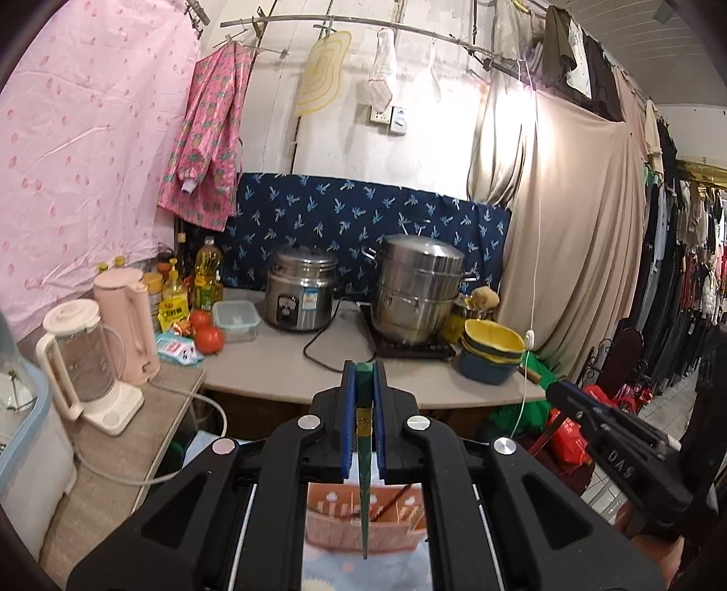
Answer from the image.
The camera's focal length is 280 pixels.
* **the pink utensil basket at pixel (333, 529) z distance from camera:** 10.8 inches
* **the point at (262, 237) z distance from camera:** 42.4 inches
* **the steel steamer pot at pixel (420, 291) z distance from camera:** 31.8 inches
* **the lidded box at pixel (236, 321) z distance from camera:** 30.9 inches
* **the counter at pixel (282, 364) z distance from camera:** 29.2 inches
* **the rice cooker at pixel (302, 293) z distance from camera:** 33.8 inches
